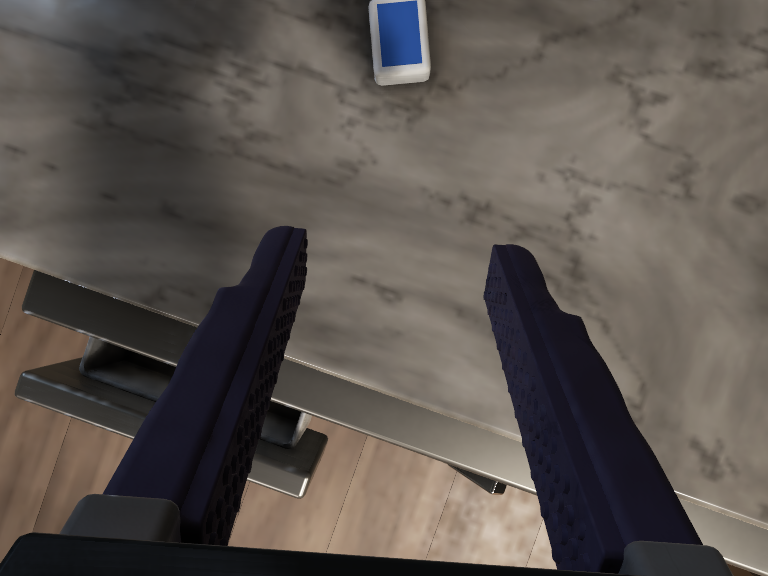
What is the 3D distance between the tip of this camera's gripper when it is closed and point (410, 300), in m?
0.12

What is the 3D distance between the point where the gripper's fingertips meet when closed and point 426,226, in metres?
0.12

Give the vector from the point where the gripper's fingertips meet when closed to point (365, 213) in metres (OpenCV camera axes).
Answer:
(-0.013, -0.029, 0.117)

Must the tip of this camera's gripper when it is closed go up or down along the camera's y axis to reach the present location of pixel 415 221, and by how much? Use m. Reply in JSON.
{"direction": "up", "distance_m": 0.025}

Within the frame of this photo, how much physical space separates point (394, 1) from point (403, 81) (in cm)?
3.4

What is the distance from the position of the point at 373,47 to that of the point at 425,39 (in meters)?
0.02

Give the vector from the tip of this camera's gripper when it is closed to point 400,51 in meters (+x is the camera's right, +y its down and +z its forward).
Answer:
(0.004, -0.099, 0.099)

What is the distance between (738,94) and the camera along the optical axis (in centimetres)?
28.0

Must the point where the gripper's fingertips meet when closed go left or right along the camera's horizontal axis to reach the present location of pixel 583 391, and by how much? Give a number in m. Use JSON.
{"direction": "right", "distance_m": 0.032}

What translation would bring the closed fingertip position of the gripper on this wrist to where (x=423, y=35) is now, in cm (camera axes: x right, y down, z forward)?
(1.4, -10.6, 10.0)

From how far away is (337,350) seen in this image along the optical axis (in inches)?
11.26

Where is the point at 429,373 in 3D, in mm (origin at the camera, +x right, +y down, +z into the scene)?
(22, 41, 285)

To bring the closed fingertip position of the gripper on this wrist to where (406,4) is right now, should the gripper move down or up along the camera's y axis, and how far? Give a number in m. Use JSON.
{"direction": "up", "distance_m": 0.120}

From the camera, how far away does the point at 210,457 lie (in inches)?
3.37

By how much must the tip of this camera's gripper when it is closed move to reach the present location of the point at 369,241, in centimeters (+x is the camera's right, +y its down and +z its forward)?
(-1.1, -1.5, 11.7)

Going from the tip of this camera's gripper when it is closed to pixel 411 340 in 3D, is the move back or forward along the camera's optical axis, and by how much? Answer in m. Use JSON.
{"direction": "forward", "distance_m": 0.117}

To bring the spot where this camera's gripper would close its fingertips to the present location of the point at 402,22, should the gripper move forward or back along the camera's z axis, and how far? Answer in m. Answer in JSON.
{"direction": "forward", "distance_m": 0.099}

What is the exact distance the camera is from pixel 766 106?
0.918 feet

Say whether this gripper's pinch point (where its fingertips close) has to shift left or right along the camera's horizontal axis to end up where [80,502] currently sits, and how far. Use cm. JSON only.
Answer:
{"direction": "left", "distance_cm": 4.1}
